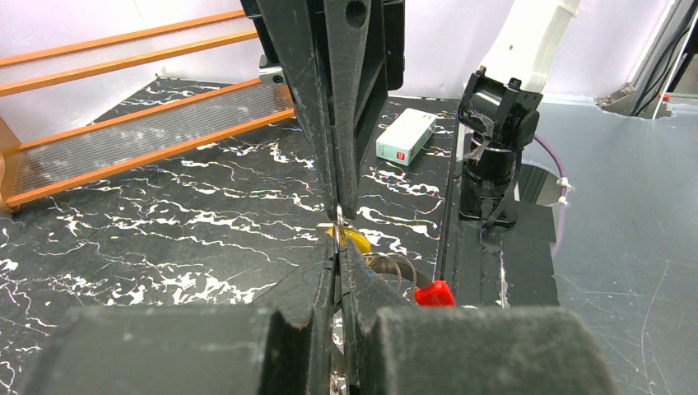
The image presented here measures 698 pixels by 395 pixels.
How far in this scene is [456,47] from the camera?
2.242ft

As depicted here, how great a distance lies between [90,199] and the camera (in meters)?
0.529

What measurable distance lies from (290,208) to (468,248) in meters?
0.237

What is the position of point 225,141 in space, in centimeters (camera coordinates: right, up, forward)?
(-20.6, 10.6, 62.7)

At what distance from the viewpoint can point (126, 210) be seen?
0.506 metres

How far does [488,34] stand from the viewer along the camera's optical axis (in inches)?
25.83

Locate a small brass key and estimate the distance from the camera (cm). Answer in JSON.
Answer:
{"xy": [351, 240], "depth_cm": 13.4}

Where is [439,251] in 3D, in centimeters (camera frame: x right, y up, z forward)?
(11.4, -6.0, 42.2)

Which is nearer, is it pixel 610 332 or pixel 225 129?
pixel 610 332

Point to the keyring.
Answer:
[396, 268]

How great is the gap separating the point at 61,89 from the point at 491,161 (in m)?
0.780

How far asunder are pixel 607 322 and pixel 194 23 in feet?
2.663

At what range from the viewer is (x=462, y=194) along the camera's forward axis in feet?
1.591

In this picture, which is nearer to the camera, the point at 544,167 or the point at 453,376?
the point at 453,376

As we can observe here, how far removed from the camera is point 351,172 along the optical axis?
146 millimetres

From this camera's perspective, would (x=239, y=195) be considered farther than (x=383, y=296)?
Yes

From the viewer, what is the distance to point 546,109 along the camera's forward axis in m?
0.650

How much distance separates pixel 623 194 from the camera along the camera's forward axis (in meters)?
0.477

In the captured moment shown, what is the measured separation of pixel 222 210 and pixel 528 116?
40.7 centimetres
